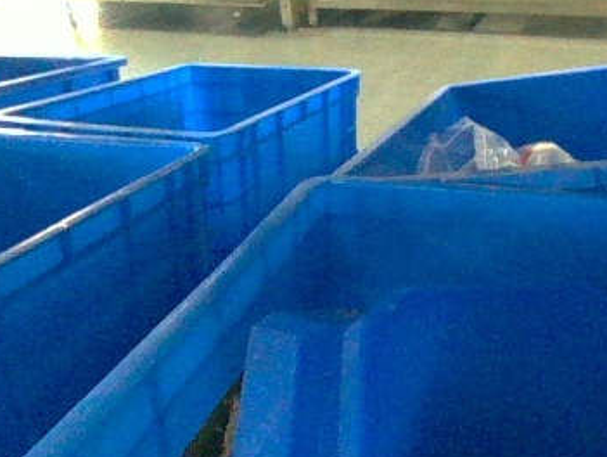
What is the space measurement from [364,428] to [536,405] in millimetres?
17

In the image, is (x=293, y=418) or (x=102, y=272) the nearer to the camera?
(x=293, y=418)

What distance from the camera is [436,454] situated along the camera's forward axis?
0.216 ft

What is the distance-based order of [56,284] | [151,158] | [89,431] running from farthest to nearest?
[151,158] > [56,284] > [89,431]

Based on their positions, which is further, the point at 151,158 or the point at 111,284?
the point at 151,158

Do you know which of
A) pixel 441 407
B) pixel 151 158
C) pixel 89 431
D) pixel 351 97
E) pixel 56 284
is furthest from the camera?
pixel 351 97

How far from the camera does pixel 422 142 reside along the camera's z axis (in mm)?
839

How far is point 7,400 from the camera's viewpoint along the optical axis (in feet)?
1.472

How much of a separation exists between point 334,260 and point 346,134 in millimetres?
483

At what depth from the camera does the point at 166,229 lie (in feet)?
2.040

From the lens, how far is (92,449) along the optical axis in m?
0.286

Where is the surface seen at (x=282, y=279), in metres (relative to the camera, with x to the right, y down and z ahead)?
(-0.013, 0.035, 0.483)

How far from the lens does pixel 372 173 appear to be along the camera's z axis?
2.301 feet

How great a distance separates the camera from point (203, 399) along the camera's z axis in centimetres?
38.0

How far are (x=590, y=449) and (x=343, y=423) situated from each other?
2.4 cm

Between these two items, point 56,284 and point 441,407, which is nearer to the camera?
point 441,407

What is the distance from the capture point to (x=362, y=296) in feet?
1.914

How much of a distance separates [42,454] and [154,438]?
0.069m

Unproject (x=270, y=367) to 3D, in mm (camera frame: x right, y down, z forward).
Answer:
(-3, 15, 74)

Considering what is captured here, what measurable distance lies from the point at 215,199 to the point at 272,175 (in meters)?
0.123

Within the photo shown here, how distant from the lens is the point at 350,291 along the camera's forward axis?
0.586m

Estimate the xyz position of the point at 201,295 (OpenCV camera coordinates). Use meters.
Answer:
(-0.054, 0.036, 0.387)

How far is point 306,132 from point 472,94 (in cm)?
24.9
